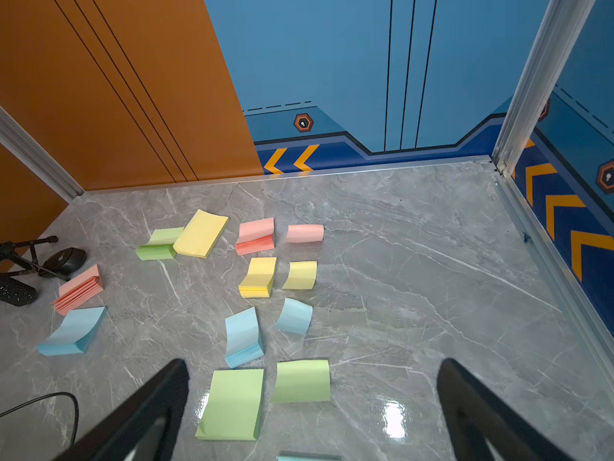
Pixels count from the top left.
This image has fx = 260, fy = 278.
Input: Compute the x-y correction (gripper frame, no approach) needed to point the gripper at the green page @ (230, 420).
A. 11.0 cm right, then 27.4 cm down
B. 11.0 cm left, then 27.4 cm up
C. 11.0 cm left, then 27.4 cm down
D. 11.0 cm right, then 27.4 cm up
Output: C
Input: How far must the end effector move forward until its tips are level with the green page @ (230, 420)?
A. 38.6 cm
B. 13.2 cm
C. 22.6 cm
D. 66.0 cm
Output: B
